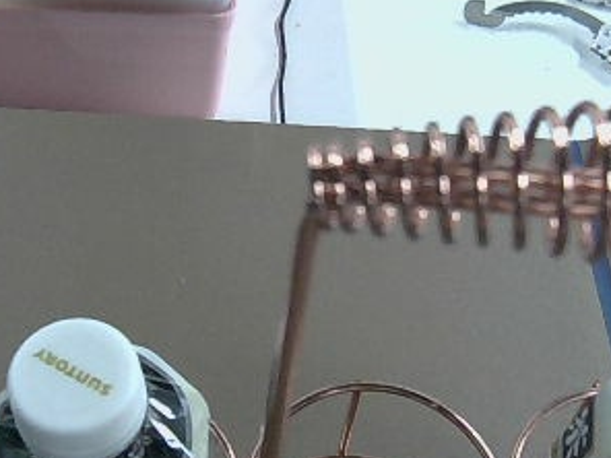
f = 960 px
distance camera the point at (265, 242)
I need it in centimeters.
51.6 cm
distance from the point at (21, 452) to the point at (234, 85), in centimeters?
53.9 cm
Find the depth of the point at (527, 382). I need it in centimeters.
47.6 cm
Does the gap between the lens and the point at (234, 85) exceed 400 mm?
yes
